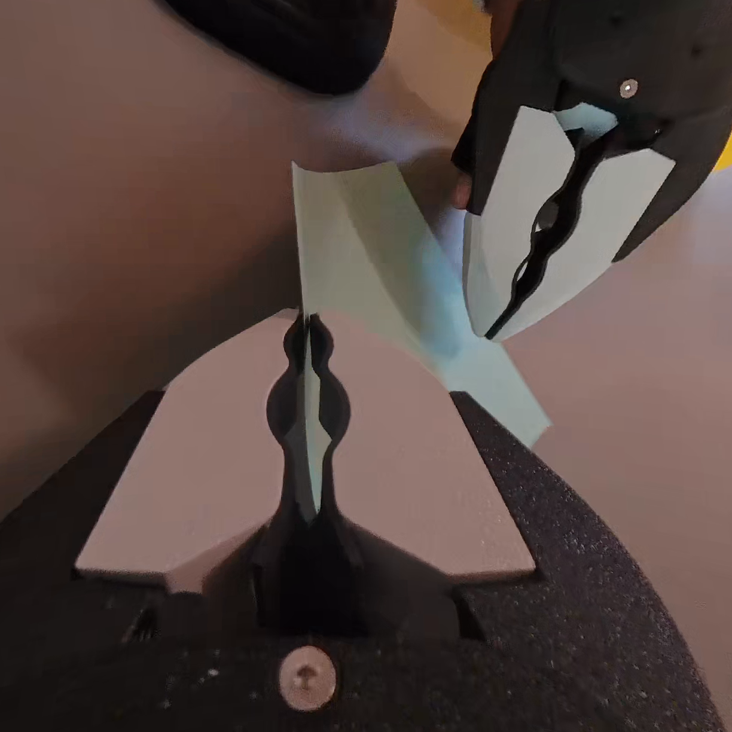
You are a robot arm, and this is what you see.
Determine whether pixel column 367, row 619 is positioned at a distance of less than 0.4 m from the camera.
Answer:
Yes.
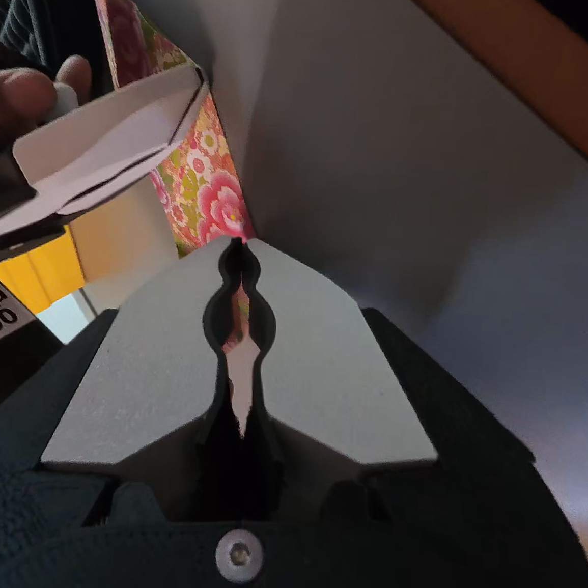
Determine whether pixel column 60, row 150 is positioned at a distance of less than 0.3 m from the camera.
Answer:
Yes.
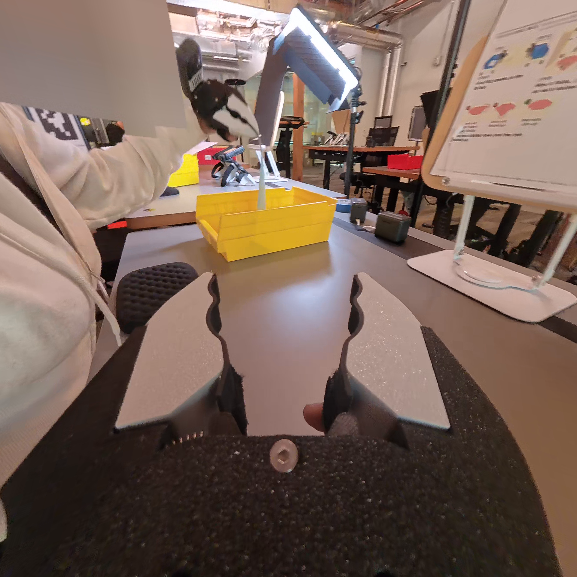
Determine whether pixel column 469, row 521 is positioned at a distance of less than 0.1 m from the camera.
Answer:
Yes.
